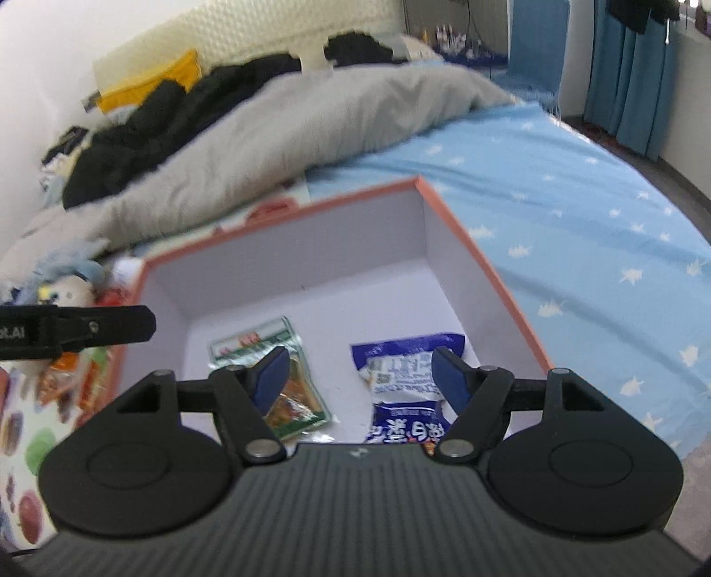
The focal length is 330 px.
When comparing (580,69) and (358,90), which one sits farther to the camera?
(580,69)

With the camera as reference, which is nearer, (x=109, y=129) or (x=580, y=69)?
(x=109, y=129)

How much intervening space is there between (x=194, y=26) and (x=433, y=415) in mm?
1979

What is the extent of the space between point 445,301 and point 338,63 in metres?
1.239

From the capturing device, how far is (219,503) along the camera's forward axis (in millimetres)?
40

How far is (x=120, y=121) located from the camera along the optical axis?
1050mm

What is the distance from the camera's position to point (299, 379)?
316 mm

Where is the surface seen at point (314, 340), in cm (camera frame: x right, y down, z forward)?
(-5.2, 7.2, 35.9)

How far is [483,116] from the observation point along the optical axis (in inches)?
26.13

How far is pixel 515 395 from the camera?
8.0cm

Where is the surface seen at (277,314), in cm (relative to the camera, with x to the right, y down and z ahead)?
(-10.2, 4.8, 39.1)

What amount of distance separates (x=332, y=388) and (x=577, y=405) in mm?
272

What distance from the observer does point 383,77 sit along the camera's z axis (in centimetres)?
59.2

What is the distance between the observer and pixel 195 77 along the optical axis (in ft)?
4.362

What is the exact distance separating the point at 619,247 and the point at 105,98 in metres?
2.192

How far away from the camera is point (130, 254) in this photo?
0.547 metres

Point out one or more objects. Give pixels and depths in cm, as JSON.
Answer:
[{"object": "blue packet", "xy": [409, 381], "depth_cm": 27.7}]

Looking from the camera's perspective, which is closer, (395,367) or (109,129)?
(395,367)
